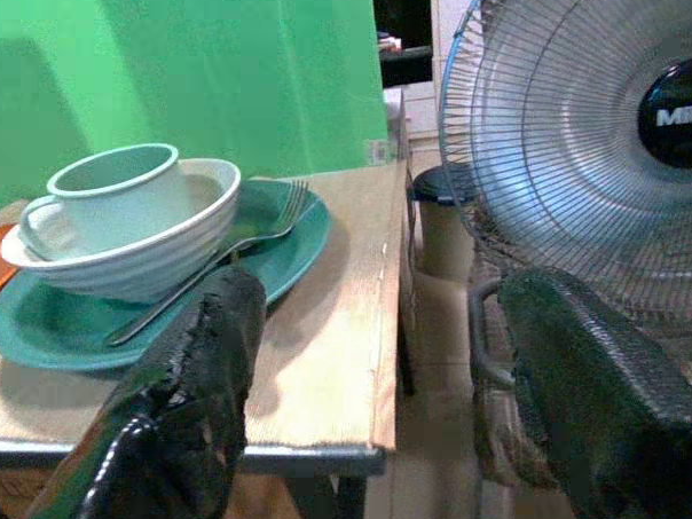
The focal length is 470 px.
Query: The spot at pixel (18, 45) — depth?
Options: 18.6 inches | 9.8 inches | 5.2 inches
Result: 18.6 inches
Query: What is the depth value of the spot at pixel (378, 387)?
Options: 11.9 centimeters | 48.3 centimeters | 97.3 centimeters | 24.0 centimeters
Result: 24.0 centimeters
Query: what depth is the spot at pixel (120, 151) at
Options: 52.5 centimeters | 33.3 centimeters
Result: 33.3 centimeters
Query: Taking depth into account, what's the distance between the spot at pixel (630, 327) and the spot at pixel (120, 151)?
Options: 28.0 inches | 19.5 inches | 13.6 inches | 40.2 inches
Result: 13.6 inches
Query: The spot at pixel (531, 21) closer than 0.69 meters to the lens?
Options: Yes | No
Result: Yes
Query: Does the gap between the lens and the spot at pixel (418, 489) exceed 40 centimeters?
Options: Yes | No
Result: Yes
